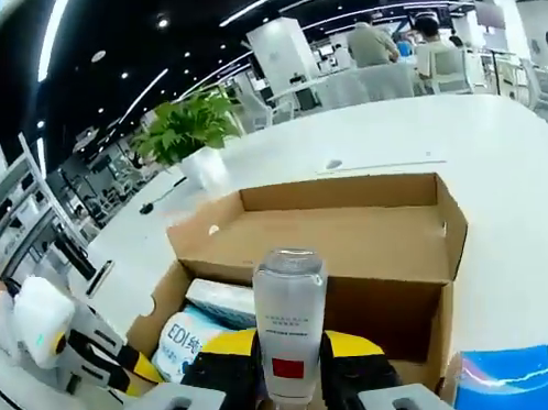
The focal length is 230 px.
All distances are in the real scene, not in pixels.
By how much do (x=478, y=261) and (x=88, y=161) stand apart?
649.4 cm

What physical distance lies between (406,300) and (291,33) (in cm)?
565.0

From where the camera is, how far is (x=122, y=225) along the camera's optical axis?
1029 mm

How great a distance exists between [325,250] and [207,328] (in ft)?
0.458

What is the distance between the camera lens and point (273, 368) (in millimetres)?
93

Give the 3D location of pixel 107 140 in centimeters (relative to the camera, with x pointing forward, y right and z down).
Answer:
(462.7, -420.9, -177.1)

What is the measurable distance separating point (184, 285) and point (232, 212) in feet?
0.470

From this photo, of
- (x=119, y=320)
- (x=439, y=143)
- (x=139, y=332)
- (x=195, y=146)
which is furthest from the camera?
(x=195, y=146)

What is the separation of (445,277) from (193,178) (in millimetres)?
794

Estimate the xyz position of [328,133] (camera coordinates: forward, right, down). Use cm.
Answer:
(73.4, 17.8, -24.1)

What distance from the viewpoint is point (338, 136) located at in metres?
0.673

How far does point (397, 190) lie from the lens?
0.255m

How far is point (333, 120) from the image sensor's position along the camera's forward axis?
84.6 centimetres

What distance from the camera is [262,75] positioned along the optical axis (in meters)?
5.259

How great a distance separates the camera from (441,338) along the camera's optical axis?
0.088 meters

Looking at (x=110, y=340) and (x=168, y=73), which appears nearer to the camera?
(x=110, y=340)

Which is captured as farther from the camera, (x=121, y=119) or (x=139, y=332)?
(x=121, y=119)

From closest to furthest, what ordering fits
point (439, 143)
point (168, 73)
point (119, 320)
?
point (119, 320)
point (439, 143)
point (168, 73)

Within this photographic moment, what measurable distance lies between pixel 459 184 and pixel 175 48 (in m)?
5.342

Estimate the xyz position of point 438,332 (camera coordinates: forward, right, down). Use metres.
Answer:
(0.099, 0.100, 0.075)

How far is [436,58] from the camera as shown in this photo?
1452 millimetres

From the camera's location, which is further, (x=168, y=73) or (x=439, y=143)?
(x=168, y=73)

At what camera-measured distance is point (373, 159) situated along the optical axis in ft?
1.528
